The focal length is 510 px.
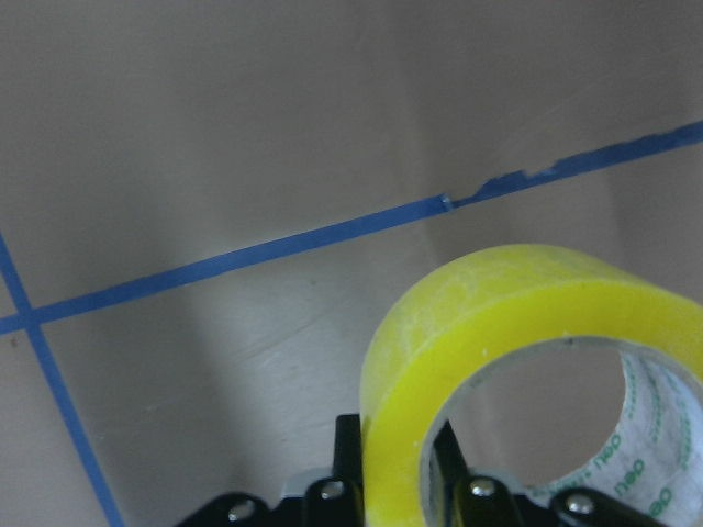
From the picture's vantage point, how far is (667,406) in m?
0.166

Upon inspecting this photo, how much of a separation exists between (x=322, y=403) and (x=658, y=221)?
0.681 feet

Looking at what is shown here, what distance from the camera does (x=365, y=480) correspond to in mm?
133

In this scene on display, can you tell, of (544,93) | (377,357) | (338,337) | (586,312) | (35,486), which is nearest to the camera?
(586,312)

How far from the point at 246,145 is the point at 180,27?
6.7 centimetres

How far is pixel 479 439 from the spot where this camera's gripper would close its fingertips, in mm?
153

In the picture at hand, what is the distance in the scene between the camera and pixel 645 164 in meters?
0.257

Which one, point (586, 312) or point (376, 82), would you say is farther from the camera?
point (376, 82)

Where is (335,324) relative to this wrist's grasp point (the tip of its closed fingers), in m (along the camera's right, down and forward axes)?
(-0.024, -0.024, 0.127)

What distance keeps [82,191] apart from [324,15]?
6.40 inches

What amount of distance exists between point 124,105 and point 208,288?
0.352ft

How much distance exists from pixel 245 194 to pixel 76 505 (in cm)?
23.3

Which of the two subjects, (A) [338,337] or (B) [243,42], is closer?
(B) [243,42]

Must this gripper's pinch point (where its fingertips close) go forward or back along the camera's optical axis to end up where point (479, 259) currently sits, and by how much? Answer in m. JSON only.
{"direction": "forward", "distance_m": 0.049}

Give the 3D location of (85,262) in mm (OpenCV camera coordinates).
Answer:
(-156, 2, 290)

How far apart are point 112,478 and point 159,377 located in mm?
79

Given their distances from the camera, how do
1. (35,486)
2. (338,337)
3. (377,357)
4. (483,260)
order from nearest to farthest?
(377,357), (483,260), (338,337), (35,486)

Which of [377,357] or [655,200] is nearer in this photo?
[377,357]

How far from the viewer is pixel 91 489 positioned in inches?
12.62

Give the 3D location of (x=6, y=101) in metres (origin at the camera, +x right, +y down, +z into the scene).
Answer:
(-0.192, -0.086, 0.275)

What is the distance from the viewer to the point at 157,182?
0.278m

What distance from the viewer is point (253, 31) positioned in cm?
25.8

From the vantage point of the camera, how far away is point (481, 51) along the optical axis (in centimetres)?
25.2

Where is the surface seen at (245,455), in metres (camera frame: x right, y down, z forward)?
(-0.068, 0.118, 0.307)

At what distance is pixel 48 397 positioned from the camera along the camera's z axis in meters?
0.310

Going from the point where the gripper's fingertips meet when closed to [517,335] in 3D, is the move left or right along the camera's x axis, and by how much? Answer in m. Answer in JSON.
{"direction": "right", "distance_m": 0.029}

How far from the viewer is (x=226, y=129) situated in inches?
10.59
